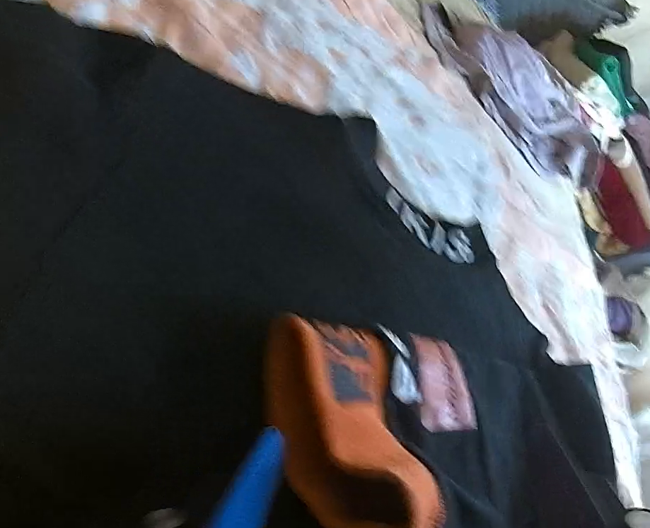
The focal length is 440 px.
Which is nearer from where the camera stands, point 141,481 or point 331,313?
point 141,481

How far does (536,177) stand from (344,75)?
0.540 meters

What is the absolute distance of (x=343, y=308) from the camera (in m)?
0.175

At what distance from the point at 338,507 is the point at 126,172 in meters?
0.120

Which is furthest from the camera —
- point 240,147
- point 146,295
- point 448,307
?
point 448,307

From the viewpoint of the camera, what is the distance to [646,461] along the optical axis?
4.072 feet

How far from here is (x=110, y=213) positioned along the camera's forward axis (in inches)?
4.62

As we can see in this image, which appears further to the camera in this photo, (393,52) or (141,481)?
(393,52)

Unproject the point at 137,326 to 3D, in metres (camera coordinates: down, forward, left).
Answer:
(0.015, 0.113, 0.053)

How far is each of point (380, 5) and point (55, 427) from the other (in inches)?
17.63

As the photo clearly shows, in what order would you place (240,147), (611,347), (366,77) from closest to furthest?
(240,147), (366,77), (611,347)

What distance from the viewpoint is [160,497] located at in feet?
0.320

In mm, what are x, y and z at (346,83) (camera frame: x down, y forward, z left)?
(-126, 286, -11)

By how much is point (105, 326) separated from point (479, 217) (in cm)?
33.1

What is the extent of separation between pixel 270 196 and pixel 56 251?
0.086 meters

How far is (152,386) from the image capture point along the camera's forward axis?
0.110m

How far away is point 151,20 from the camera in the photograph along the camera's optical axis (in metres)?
0.174

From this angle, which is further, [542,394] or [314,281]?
[542,394]

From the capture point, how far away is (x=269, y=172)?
171mm

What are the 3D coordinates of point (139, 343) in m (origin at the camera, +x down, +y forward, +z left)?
(0.020, 0.111, 0.052)

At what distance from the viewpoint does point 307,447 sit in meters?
0.120

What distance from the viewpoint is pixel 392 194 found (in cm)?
24.1

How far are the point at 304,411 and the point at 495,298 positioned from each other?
212 millimetres
